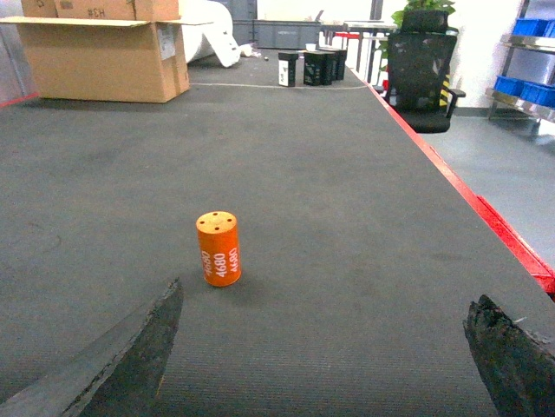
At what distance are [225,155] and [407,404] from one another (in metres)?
0.63

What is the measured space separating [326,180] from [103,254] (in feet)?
1.38

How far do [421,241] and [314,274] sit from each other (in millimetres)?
184

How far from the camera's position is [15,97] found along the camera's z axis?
4.027 feet

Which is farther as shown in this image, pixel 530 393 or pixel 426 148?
pixel 426 148

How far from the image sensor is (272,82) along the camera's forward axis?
5.182 ft

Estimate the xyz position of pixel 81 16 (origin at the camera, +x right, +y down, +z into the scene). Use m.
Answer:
(-0.640, -0.636, 1.097)

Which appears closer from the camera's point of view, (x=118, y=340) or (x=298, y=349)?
(x=118, y=340)

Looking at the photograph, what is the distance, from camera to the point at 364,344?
35.6 cm

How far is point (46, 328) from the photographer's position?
0.36m

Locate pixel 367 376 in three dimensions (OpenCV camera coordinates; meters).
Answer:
(0.080, 0.152, 0.330)

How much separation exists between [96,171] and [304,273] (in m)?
0.51

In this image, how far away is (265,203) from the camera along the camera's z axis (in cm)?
60.6

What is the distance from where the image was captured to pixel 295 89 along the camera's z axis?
1449 mm

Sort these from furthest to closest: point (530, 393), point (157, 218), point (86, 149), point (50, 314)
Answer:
point (86, 149) > point (157, 218) > point (50, 314) > point (530, 393)

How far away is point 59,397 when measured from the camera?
0.06 metres

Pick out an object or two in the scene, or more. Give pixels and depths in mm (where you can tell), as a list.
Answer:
- orange cap (218, 248): 387 mm
- black chair (421, 70)

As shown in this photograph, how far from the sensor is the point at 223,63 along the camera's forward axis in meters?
1.89
